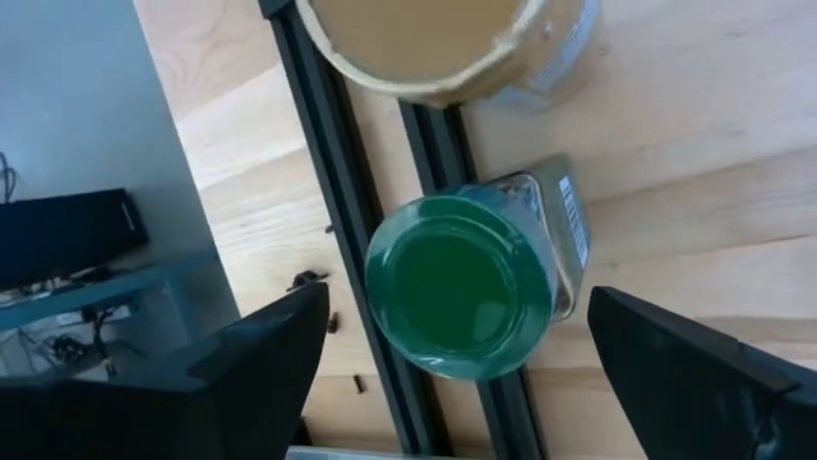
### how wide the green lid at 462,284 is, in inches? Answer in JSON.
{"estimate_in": 2}

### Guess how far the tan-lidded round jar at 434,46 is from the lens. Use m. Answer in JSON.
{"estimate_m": 0.08}

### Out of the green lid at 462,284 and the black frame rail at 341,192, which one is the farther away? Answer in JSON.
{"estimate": "black frame rail"}

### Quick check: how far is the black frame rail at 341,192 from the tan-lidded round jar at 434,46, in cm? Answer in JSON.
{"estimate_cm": 14}

